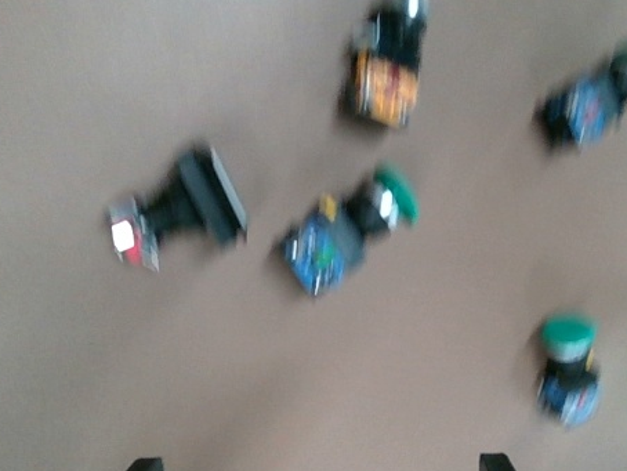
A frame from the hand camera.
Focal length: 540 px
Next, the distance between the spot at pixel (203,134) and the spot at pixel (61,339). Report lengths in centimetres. 12.8 cm
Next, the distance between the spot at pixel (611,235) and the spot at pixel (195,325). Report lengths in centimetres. 31.4 cm
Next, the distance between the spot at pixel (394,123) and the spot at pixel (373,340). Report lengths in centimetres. 13.6 cm
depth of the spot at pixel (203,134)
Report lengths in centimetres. 28.7 cm
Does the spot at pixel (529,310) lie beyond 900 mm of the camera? no
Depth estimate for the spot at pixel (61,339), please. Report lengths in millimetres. 281 mm
